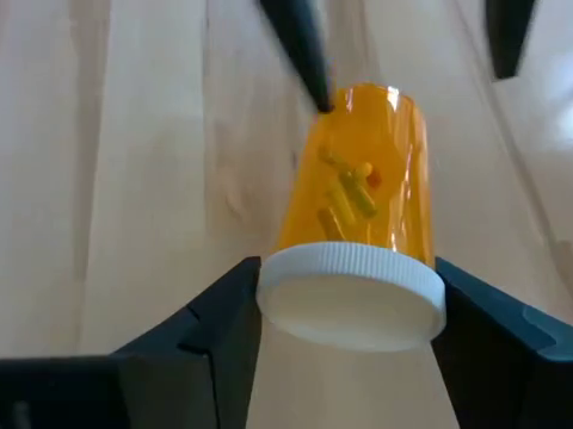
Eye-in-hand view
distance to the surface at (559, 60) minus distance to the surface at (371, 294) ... 12.5cm
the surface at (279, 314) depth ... 8.4cm
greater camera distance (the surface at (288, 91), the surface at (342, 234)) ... the surface at (288, 91)
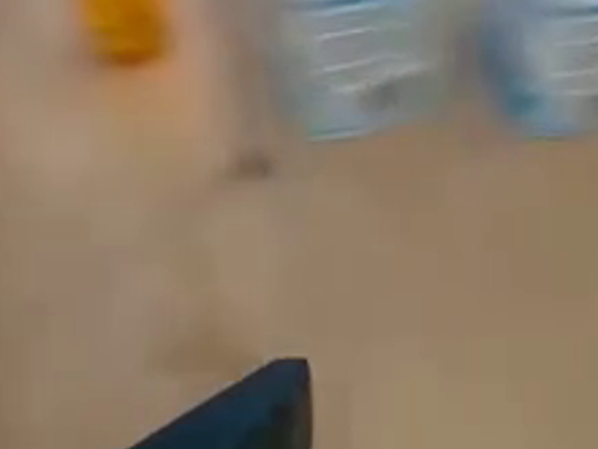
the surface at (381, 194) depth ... 23.1cm
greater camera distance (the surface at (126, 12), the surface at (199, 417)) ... the surface at (126, 12)
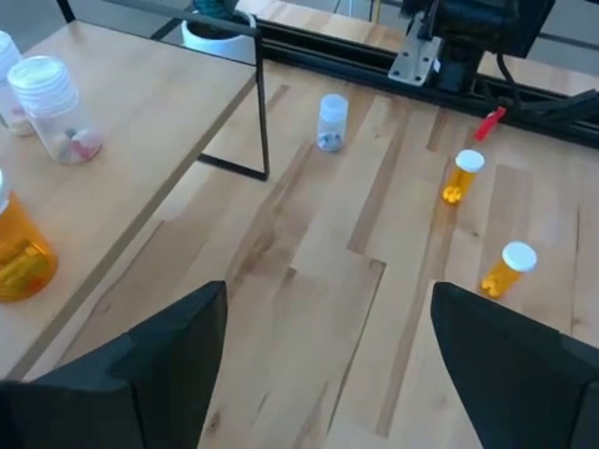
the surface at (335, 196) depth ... 45.2cm
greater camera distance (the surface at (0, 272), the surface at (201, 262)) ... the surface at (201, 262)
